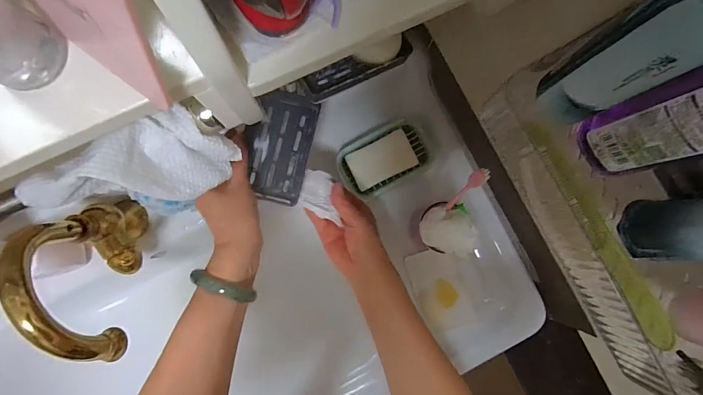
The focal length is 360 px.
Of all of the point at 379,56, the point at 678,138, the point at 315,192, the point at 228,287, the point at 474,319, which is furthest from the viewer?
the point at 474,319

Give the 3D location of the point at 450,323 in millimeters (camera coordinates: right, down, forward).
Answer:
(148, 188, 534)

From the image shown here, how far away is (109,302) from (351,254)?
44.0 centimetres

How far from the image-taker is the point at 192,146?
0.273m

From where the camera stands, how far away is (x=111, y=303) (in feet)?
1.937

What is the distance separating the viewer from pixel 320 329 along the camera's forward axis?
0.546 m

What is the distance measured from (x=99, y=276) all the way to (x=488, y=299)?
2.014ft

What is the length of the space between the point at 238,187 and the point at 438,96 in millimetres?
328

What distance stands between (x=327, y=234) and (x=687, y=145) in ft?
1.134

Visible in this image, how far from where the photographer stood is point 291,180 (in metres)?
0.423

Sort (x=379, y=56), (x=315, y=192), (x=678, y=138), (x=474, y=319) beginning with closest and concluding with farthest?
(x=678, y=138), (x=379, y=56), (x=315, y=192), (x=474, y=319)

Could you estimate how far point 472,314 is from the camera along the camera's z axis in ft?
1.736

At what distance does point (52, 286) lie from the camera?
530mm

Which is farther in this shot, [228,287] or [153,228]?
[153,228]

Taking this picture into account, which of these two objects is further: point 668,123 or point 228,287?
point 228,287

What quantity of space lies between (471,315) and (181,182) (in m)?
0.439

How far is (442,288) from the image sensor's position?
54.8 centimetres

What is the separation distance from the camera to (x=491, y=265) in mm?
535

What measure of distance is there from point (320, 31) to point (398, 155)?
0.337m

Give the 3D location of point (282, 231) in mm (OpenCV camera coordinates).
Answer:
(-110, 54, 564)

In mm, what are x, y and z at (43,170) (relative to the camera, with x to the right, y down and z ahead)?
(-223, -20, 259)

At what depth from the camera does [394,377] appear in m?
0.392

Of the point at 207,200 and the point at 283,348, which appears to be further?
the point at 283,348
